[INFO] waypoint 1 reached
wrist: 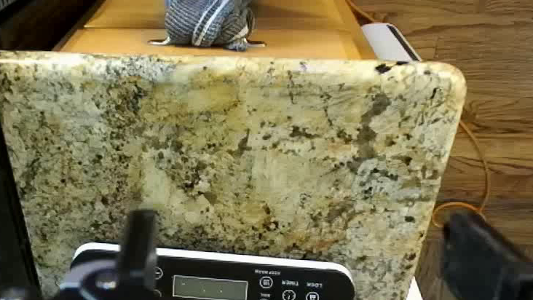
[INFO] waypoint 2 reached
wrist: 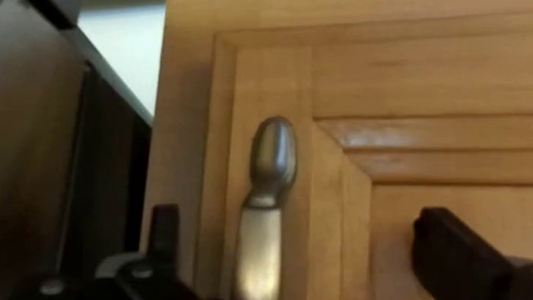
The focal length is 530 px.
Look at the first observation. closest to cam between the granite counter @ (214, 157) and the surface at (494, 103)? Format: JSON {"value": "granite counter @ (214, 157)"}
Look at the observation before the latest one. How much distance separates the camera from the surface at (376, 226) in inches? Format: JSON {"value_in": 22.4}
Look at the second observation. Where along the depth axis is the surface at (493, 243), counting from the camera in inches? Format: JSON {"value_in": 6.9}
